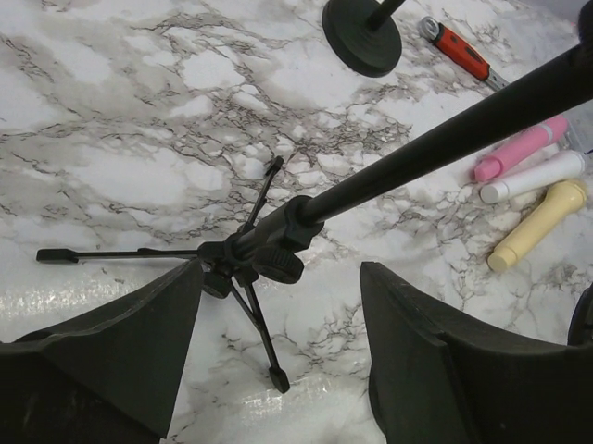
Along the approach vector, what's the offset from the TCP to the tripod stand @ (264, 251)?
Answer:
0.9 cm
